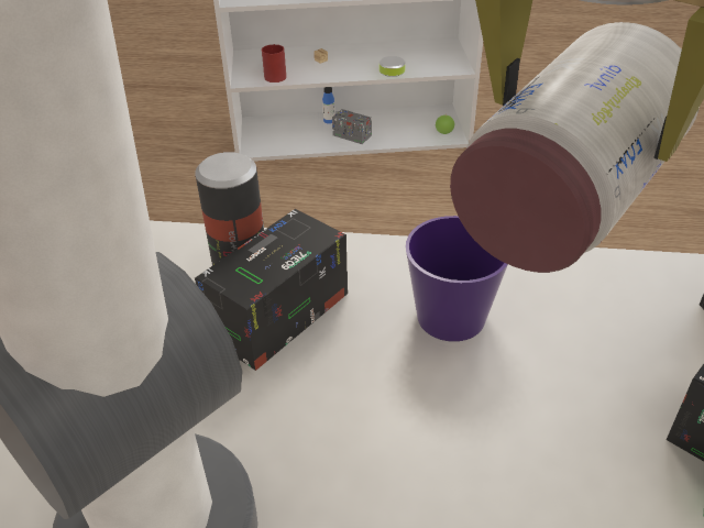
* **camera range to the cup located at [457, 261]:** 68.3 centimeters
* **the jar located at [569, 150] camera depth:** 32.9 centimeters
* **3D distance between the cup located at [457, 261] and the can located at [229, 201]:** 21.5 centimeters
